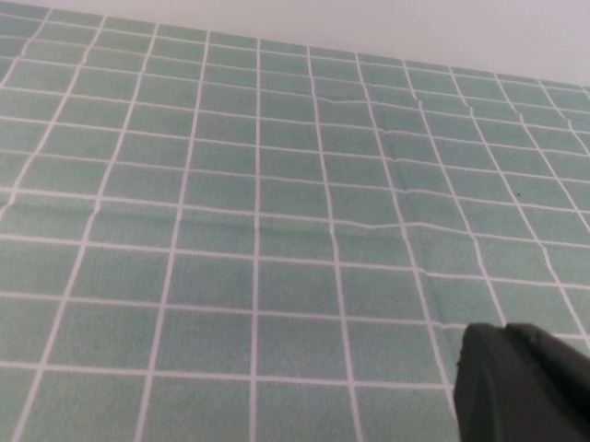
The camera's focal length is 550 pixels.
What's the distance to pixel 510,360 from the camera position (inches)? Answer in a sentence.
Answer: Along the camera's viewing axis, pixel 510,360 is 3.7 inches out.
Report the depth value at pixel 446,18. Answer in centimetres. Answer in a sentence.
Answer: From where the picture was taken, pixel 446,18 is about 58.9 centimetres away.
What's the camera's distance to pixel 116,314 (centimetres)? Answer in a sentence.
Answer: From where the picture was taken, pixel 116,314 is about 33.3 centimetres away.
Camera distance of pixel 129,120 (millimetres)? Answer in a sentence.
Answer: In this image, the depth of pixel 129,120 is roughly 484 millimetres.
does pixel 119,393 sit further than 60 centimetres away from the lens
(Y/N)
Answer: N
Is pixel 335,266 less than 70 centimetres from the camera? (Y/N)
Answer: Y
